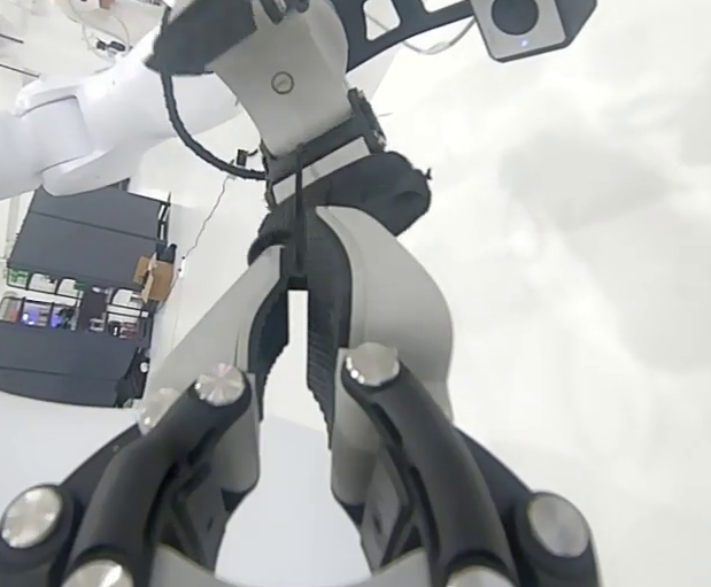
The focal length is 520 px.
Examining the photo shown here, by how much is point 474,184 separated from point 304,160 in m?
0.269

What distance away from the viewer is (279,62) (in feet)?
0.612

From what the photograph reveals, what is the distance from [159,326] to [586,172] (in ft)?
16.732

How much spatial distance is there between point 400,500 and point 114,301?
5.019 meters

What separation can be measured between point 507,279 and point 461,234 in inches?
2.63

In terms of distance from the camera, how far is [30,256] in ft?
13.519

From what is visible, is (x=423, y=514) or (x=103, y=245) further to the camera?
(x=103, y=245)

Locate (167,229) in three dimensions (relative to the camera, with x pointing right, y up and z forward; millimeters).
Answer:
(-1921, 663, 4928)

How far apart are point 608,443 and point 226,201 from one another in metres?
3.585

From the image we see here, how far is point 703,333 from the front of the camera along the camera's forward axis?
11.29 inches

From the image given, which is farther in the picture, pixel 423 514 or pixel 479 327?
pixel 479 327

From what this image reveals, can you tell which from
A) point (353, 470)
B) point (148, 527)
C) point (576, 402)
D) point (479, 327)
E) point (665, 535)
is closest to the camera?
point (148, 527)

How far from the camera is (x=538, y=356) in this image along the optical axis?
14.34 inches

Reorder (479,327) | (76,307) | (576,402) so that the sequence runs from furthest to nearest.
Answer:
1. (76,307)
2. (479,327)
3. (576,402)

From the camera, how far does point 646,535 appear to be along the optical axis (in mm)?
296

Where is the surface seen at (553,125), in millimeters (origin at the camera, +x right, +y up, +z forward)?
(141, 125, 383)

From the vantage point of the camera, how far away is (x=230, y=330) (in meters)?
0.100

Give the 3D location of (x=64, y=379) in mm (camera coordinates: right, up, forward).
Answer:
(-2645, -766, 4414)

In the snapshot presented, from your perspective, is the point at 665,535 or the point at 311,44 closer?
the point at 311,44

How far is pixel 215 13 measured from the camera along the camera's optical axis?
16.2 cm

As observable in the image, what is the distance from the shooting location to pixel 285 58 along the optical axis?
0.186 meters

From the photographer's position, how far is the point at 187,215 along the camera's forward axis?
15.140 ft

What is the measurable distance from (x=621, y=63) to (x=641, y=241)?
0.406ft
